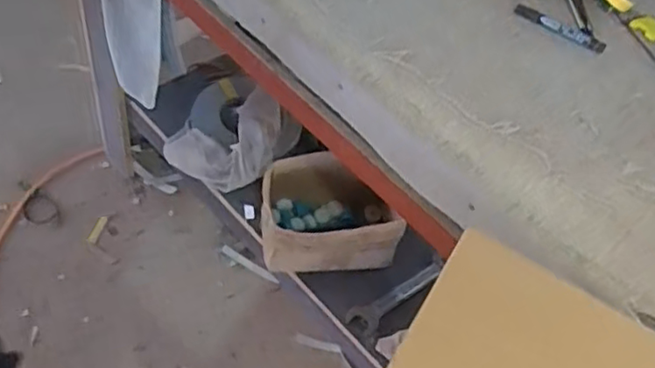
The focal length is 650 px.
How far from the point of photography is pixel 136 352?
59.98 inches

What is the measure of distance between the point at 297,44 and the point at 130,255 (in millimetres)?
961

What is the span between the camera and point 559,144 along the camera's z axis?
2.555 ft

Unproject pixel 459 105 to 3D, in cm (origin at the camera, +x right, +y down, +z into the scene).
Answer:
(15.9, -9.5, 78.8)

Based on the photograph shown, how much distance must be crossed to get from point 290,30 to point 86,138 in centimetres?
113.4

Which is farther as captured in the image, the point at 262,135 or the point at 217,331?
the point at 217,331

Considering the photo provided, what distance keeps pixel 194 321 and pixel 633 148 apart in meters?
1.103

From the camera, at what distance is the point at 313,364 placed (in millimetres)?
1531

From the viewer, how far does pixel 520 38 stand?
0.870 metres

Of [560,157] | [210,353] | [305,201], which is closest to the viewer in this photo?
[560,157]

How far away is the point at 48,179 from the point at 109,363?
50.3 cm

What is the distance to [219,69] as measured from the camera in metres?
1.491

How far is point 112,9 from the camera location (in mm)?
1242

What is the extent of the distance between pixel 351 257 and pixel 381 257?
0.060 metres

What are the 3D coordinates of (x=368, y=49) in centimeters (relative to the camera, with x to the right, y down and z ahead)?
(5.1, -17.0, 82.5)

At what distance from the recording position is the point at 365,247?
1.239 m

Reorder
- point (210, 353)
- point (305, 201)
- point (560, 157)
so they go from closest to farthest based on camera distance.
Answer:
point (560, 157)
point (305, 201)
point (210, 353)

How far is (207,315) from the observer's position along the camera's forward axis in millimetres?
1581

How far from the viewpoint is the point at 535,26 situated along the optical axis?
88.4 cm

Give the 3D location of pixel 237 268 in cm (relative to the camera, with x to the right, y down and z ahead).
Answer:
(-22.4, 21.1, 163.1)

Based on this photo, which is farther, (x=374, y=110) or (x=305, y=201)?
(x=305, y=201)

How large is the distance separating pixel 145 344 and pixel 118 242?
268mm
